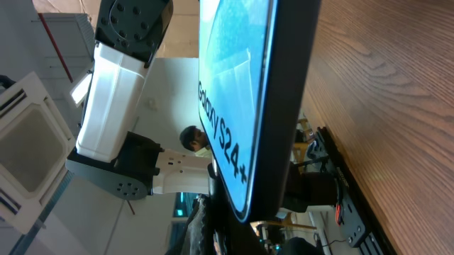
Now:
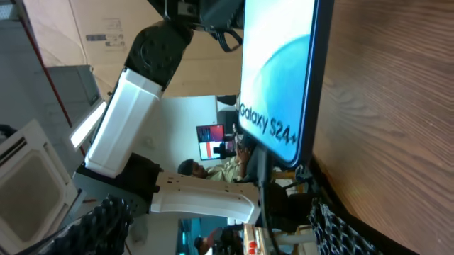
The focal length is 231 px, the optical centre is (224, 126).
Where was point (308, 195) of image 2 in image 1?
[322, 175]
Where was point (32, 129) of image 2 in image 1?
[32, 82]
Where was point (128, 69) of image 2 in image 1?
moved
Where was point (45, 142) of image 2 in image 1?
[46, 96]
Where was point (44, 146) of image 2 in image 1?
[44, 101]
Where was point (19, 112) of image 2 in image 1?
[17, 64]
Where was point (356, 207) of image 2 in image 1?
[376, 194]
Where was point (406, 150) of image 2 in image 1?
out of view
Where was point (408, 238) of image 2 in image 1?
[442, 237]
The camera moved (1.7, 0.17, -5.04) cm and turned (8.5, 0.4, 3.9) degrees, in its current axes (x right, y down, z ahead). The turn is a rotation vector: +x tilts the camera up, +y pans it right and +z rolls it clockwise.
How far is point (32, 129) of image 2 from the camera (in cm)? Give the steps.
In image 1: (32, 82)
Lens distortion: small
Corrected for the turn = (32, 82) rotated by (-8.5, -0.4, -3.9) degrees = (30, 130)
Disparity in x = 30 - 32 = -2 px, too small to triangulate
Depth ≈ 218.2 cm
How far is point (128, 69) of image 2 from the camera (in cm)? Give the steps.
In image 1: it moved, so can't triangulate
Depth ≈ 27.5 cm
